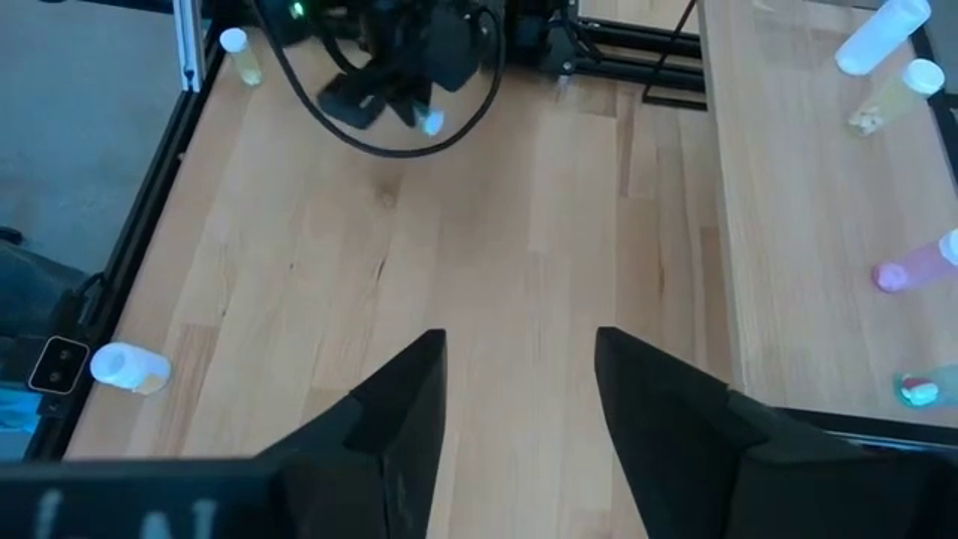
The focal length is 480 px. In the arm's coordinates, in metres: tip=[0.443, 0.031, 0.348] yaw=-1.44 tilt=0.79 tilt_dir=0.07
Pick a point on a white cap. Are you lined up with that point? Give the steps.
White cap: at (922, 75)
Where the gripper would land if it went straight down: (466, 447)
Offset right in the picture ~ 0.328 m
Offset up in the picture ~ 0.248 m
Picture right, in the arm's axes = (cos(yaw), sin(yaw)) = (cos(-1.44), sin(-1.44)) = (0.130, -0.991)
Picture up, in the arm's axes = (-sin(yaw), cos(yaw)) = (0.991, 0.130)
Move = offset right * picture right + offset up * picture up = 0.328 * (0.130, -0.991) + 0.248 * (0.991, 0.130) = (0.288, -0.293) m
New position = tip + move = (0.443, 0.031) + (0.288, -0.293) = (0.731, -0.262) m
Distance to move = sqrt(0.288**2 + (-0.293)**2) = 0.411 m
Lined up (within 0.02 m)? 0.411 >= 0.02, so no
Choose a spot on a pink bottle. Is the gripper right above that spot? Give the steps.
Pink bottle: at (930, 262)
Where the gripper would land if it went straight down: (466, 447)
Offset right in the picture ~ 0.301 m
Offset up in the picture ~ 0.106 m
Picture right, in the arm's axes = (cos(yaw), sin(yaw)) = (cos(-1.44), sin(-1.44)) = (0.130, -0.991)
Picture up, in the arm's axes = (-sin(yaw), cos(yaw)) = (0.991, 0.130)
Move = offset right * picture right + offset up * picture up = 0.301 * (0.130, -0.991) + 0.106 * (0.991, 0.130) = (0.144, -0.285) m
New position = tip + move = (0.443, 0.031) + (0.144, -0.285) = (0.587, -0.254) m
Distance to move = sqrt(0.144**2 + (-0.285)**2) = 0.319 m
Lined up (within 0.02 m)? 0.319 >= 0.02, so no
